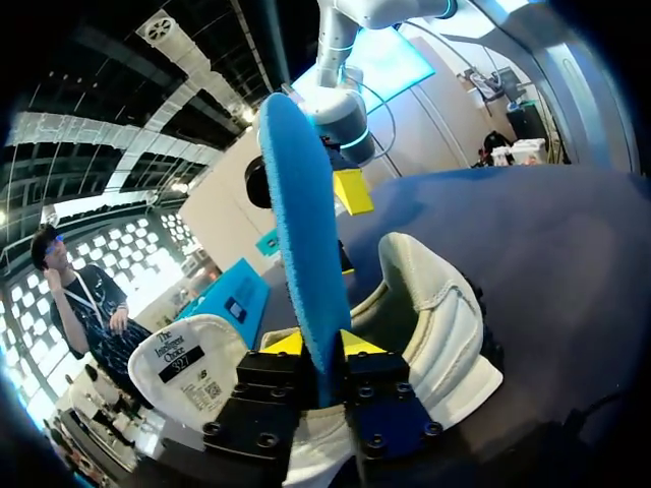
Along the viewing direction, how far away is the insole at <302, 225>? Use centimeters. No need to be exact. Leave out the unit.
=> 9
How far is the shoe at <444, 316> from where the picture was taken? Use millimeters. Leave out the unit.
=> 86
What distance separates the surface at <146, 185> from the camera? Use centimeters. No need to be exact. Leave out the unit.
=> 542
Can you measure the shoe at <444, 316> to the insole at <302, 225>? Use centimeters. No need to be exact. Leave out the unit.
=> 8
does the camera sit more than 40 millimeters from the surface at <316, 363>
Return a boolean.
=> true
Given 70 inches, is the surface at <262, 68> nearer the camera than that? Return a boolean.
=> false
